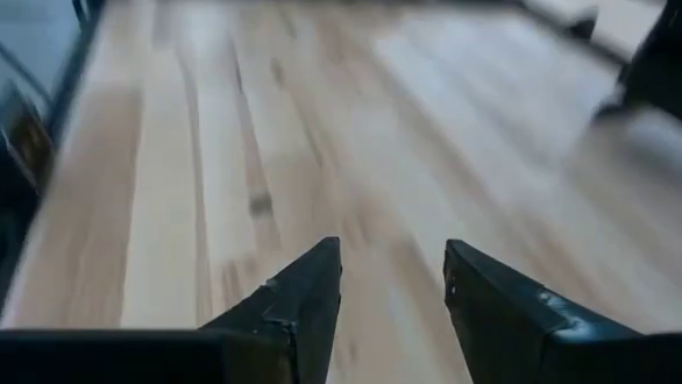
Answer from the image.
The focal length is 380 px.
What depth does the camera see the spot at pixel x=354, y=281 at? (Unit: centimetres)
22.6
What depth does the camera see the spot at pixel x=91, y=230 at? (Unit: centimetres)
22.8
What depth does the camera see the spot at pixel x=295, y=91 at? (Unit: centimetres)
38.0
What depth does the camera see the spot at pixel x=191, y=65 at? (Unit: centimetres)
38.9
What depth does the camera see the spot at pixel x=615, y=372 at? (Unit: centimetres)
4.1
